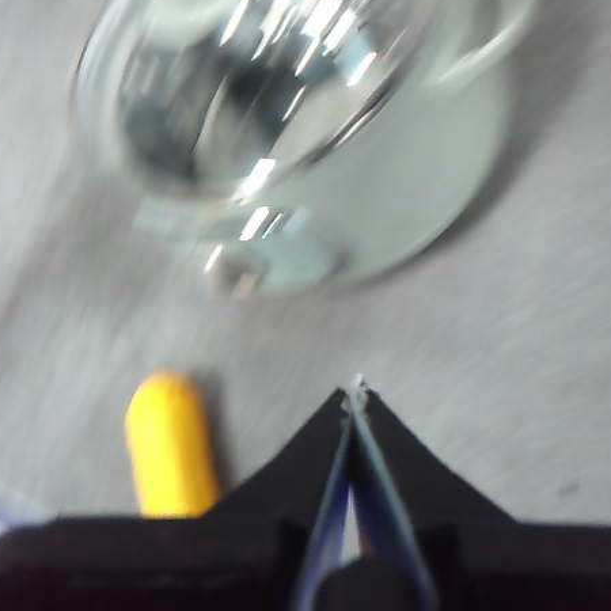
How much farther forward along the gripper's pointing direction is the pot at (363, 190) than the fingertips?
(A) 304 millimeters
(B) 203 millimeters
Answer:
(B)
